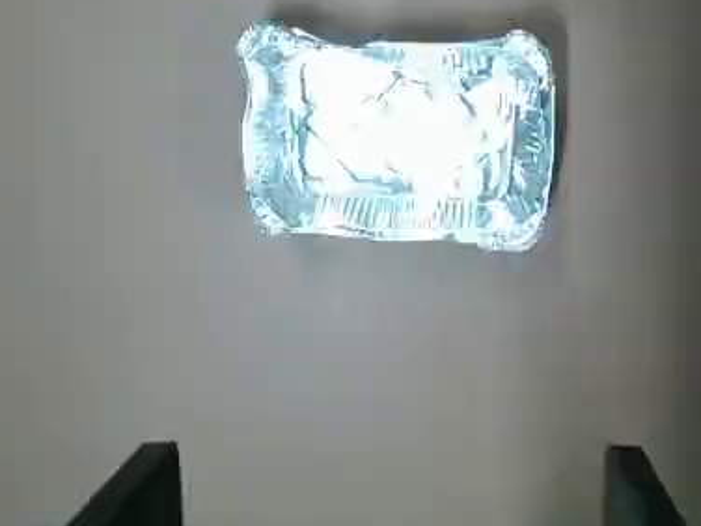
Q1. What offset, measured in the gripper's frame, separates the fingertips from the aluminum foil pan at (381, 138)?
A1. 1.6 in left, 2.5 in up, 16.3 in forward

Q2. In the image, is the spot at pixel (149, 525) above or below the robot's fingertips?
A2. below

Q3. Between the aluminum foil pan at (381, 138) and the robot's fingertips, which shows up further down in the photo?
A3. the robot's fingertips

